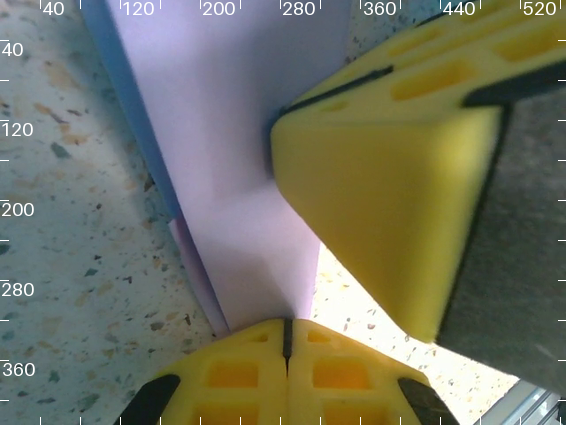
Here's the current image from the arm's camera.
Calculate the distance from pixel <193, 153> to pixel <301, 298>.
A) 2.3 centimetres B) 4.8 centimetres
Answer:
B) 4.8 centimetres
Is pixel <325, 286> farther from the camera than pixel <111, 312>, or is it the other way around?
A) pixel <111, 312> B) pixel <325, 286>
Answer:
B) pixel <325, 286>
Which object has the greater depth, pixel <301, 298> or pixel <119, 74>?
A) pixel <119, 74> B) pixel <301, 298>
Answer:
B) pixel <301, 298>
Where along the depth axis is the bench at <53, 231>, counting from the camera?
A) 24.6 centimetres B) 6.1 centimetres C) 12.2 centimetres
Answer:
B) 6.1 centimetres
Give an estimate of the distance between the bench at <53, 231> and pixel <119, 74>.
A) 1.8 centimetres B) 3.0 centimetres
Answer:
B) 3.0 centimetres
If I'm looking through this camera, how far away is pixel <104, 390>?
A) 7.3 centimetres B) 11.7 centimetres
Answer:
A) 7.3 centimetres
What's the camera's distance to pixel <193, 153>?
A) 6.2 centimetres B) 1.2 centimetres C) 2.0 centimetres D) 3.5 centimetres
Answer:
A) 6.2 centimetres
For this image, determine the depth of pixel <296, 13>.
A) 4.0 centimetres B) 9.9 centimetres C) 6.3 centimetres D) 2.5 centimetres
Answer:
C) 6.3 centimetres
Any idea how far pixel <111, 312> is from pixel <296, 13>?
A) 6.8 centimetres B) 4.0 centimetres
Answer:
A) 6.8 centimetres
